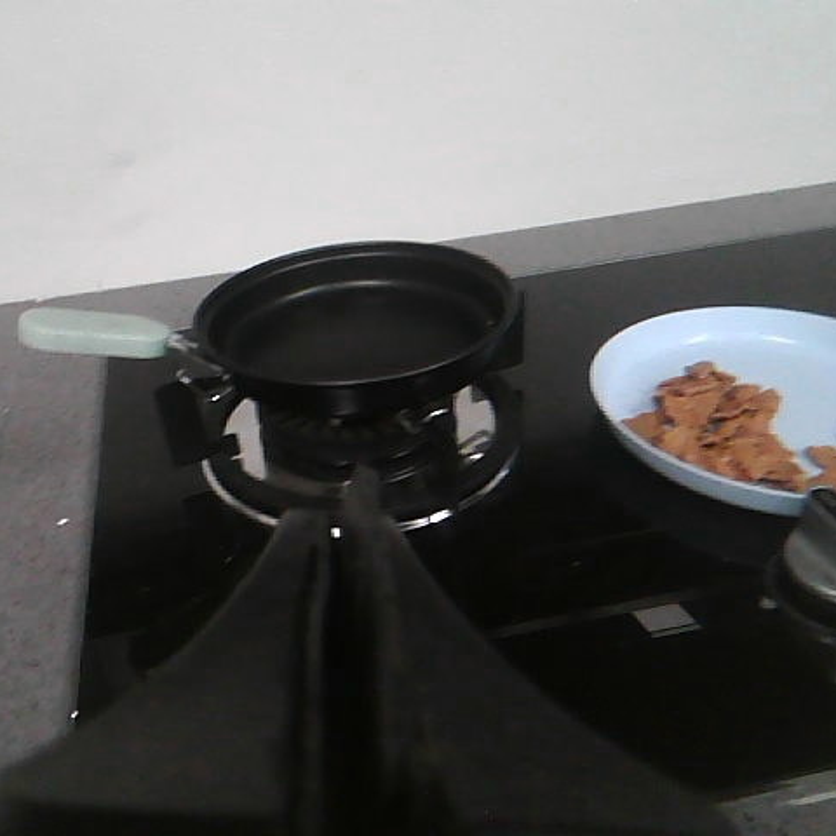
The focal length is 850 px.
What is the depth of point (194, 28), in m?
0.615
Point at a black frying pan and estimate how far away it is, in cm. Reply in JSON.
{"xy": [350, 330], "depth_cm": 47.6}
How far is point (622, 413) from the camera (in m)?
0.456
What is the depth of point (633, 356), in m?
0.503
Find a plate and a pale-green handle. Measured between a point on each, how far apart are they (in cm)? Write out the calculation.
Plate: pixel (835, 370), depth ≈ 48.6 cm
Pale-green handle: pixel (49, 330), depth ≈ 36.5 cm
Difference across the image ≈ 40.2 cm
Depth difference = 48.6 - 36.5 = 12.1 cm
Straight-line distance = √(difference across the image² + depth difference²) = √(40.2² + 12.1²) = 42.0 cm
